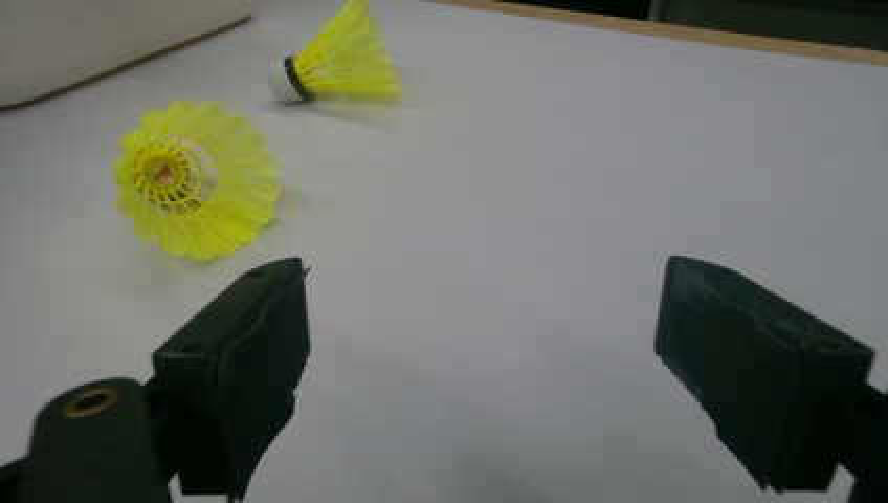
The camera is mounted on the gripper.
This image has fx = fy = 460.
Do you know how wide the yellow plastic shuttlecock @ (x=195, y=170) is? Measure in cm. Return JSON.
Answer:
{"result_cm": 6.3}
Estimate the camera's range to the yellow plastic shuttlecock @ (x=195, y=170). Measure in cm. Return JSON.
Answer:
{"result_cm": 21.3}
